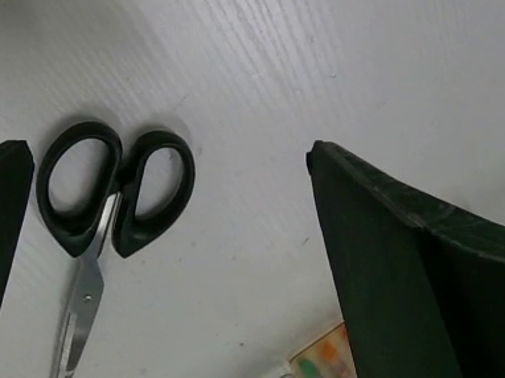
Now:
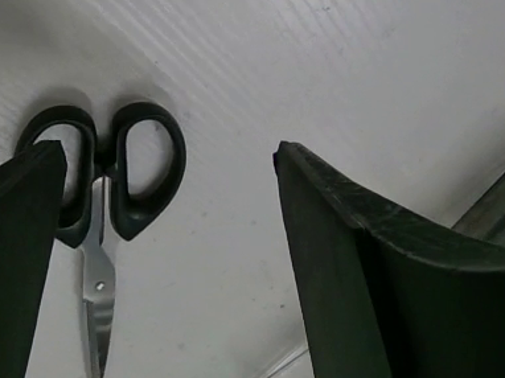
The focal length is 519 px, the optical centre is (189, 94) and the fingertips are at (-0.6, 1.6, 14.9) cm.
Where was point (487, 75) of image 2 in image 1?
[452, 157]
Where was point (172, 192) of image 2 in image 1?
[173, 218]
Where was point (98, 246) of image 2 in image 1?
[94, 259]
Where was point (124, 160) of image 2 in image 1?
[140, 182]
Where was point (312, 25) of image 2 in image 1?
[320, 88]
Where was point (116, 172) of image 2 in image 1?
[131, 191]
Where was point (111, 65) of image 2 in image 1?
[145, 93]
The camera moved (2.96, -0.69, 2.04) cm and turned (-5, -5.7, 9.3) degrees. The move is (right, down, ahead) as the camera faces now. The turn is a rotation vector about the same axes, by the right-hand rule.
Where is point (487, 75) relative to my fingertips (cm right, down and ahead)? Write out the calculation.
Match in image 1: (452, 157)
Lens distortion: small
Without the rotation = (452, 157) rotated by (5, 5.7, -9.3) degrees = (523, 64)
Disparity in x = 523 - 487 = 36 px
Pixels from centre = 523 - 189 = 334 px
Depth = (focal length * move right - pixels from centre * move ahead) / disparity = (519 * 2.96 - 334 * 2.04) / 36 = (1536.24 - 681.36) / 36 = 854.88 / 36 = 23.7 cm
Right of the camera = (x - centre x) * depth / focal length = (487 - 189) * 23.7 / 519 = 13.6 cm
Down from the camera = (y - centre y) * depth / focal length = (75 - 94) * 23.7 / 519 = -0.9 cm
Offset = (right, down, depth) - fingertips = (13.6, -0.9, 23.7) - (-0.6, 1.6, 14.9) = (14.2, -2.5, 8.8) cm
Between the fingers? no
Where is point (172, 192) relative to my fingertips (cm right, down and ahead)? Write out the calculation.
Match in image 1: (173, 218)
Lens distortion: small
Without the rotation = (173, 218) rotated by (5, 5.7, -9.3) degrees = (241, 168)
Disparity in x = 241 - 172 = 69 px
Pixels from centre = 241 - 189 = 52 px
Depth = (focal length * move right - pixels from centre * move ahead) / disparity = (519 * 2.96 - 52 * 2.04) / 69 = (1536.24 - 106.08) / 69 = 1430.16 / 69 = 20.7 cm
Right of the camera = (x - centre x) * depth / focal length = (172 - 189) * 20.7 / 519 = -0.7 cm
Down from the camera = (y - centre y) * depth / focal length = (192 - 94) * 20.7 / 519 = 3.9 cm
Offset = (right, down, depth) - fingertips = (-0.7, 3.9, 20.7) - (-0.6, 1.6, 14.9) = (-0.1, 2.3, 5.8) cm
Between the fingers? no
